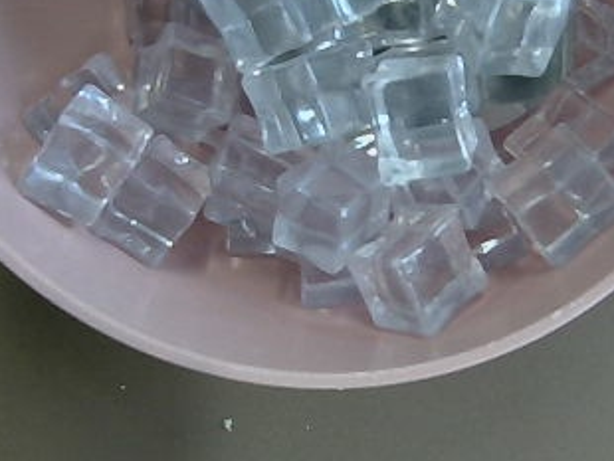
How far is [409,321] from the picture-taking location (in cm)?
21.8

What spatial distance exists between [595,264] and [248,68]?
0.300ft

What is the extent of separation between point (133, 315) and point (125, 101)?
2.39 inches

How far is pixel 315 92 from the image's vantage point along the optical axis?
8.22 inches

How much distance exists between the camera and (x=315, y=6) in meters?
0.205

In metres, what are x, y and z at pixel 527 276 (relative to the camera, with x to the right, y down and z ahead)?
(0.055, 0.011, 0.224)

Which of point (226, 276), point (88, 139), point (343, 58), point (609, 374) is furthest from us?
point (609, 374)

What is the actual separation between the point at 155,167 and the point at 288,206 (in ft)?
0.119

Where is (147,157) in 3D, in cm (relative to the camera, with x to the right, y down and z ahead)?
(-4.0, -1.8, 23.2)

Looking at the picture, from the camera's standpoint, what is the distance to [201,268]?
25.0 cm

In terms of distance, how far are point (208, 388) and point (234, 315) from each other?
0.071 meters

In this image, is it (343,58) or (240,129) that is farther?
(240,129)

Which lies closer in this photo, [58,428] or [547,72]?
[547,72]

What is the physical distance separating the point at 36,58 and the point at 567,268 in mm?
150

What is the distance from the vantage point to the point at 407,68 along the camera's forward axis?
20.7 cm

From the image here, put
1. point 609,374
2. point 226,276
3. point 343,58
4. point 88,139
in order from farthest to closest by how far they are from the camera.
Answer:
1. point 609,374
2. point 226,276
3. point 88,139
4. point 343,58

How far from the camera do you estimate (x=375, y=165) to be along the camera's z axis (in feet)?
0.702

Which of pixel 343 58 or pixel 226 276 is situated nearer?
pixel 343 58

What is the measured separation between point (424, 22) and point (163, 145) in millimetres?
72

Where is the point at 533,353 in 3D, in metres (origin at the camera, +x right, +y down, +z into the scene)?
(0.074, 0.040, 0.294)

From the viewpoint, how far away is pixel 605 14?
0.831 ft

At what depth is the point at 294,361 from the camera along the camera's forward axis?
0.681 ft

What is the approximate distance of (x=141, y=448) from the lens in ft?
0.974
